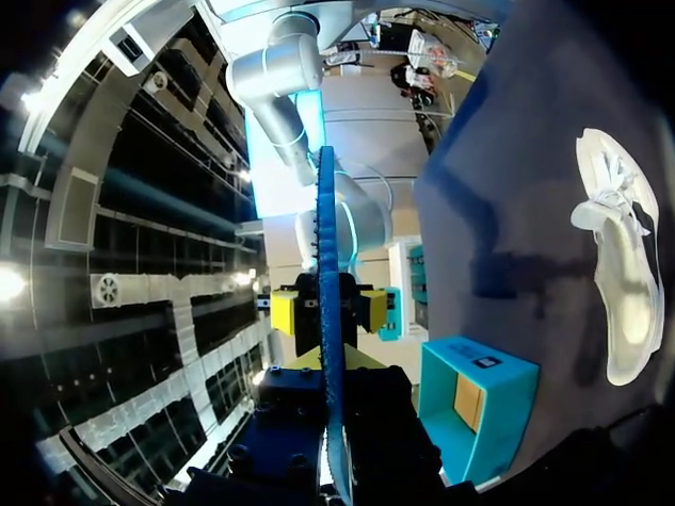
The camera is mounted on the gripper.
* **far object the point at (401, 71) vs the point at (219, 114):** the point at (219, 114)
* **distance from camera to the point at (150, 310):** 2.94 m
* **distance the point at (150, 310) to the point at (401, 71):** 5.24 m
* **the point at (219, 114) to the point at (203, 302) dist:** 4.83 m
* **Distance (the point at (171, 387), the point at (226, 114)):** 6.71 m
